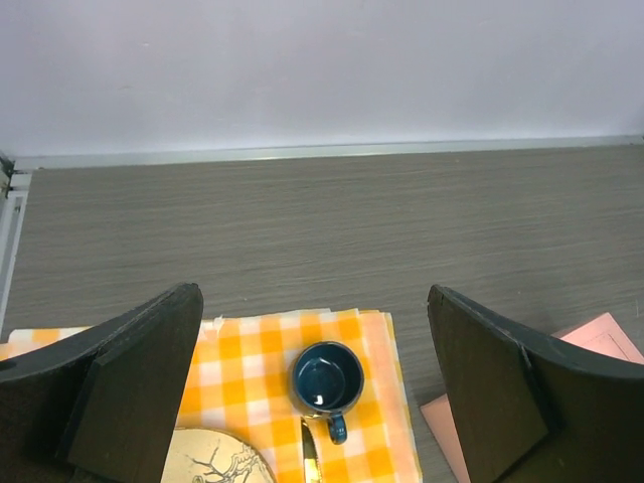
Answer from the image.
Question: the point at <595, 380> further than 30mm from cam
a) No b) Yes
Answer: b)

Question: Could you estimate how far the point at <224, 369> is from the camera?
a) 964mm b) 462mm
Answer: b)

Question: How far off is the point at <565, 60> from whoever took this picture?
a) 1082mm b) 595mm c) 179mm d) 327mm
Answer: b)

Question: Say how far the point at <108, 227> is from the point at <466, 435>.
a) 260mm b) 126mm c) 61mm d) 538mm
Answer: d)

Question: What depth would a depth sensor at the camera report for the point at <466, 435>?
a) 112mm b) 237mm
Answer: a)

